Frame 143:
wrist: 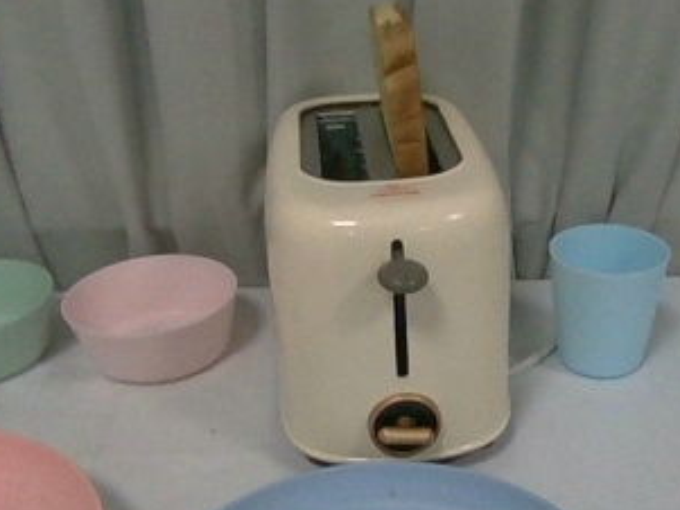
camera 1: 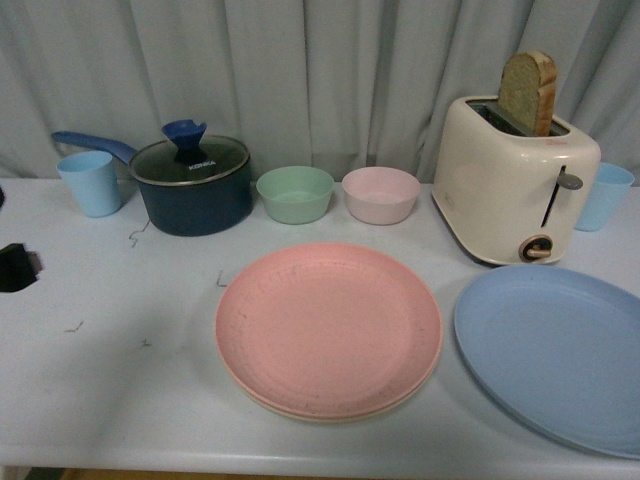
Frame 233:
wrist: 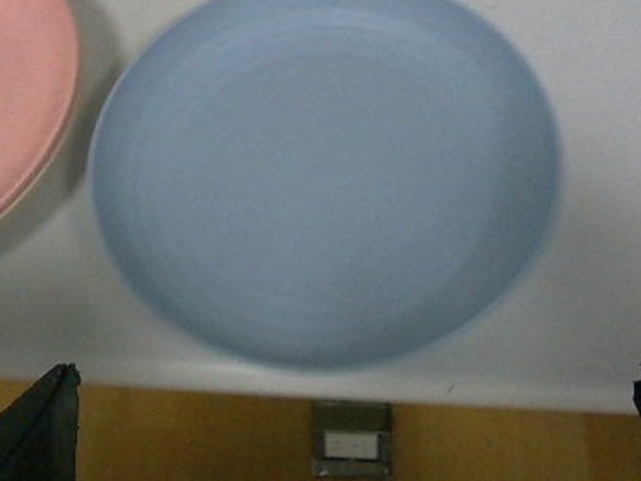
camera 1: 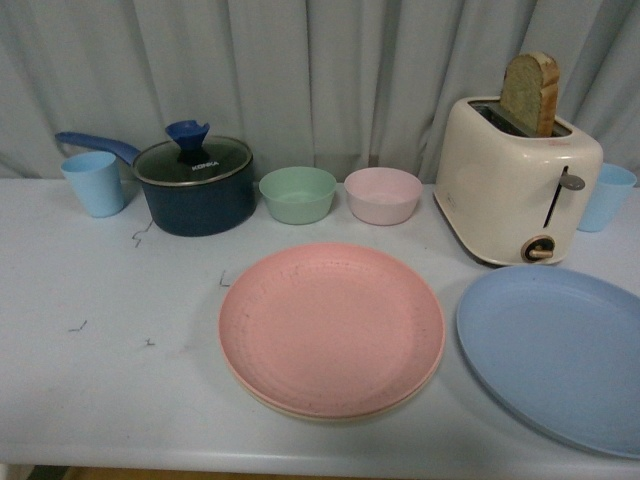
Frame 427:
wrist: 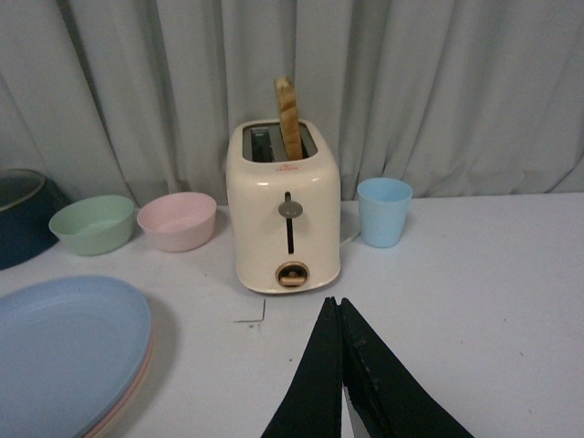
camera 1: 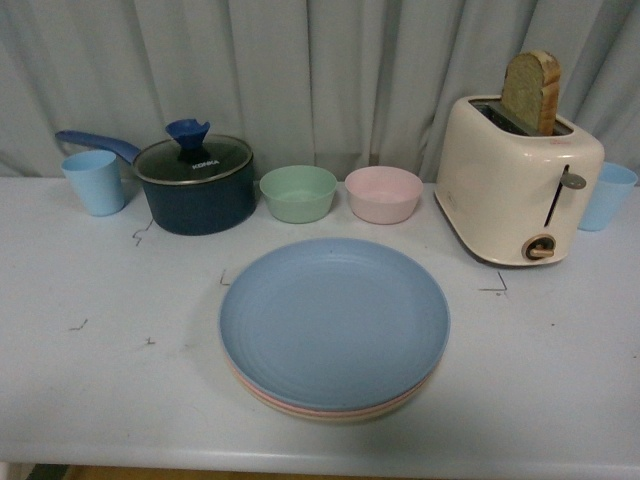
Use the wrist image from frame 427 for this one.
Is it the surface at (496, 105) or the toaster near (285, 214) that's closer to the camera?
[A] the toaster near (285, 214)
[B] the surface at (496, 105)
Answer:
[A] the toaster near (285, 214)
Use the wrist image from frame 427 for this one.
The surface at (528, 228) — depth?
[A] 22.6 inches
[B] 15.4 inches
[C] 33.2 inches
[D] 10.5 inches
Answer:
[A] 22.6 inches
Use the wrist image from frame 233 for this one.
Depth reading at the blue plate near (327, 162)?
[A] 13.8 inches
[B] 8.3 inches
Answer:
[A] 13.8 inches
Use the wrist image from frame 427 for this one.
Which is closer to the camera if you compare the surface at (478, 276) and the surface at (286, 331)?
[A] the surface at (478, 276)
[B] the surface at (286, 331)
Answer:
[B] the surface at (286, 331)
